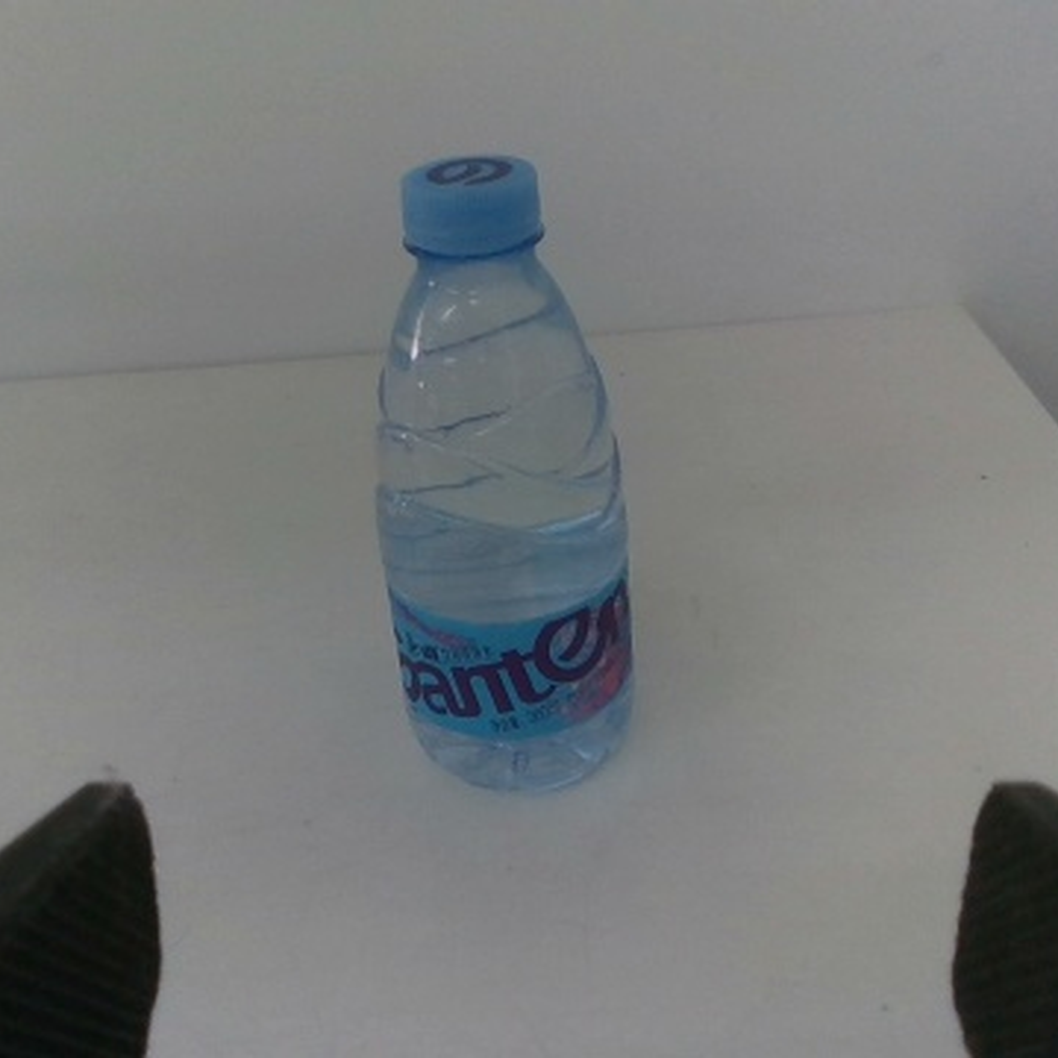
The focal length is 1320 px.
How much jaw opening does the bottle require?
1: 0.032 metres
2: 0.114 metres
3: 0.060 metres
Answer: 3
Along its longest axis, how long is the bottle?
1: 0.306 metres
2: 0.564 metres
3: 0.165 metres
4: 0.090 metres
Answer: 3
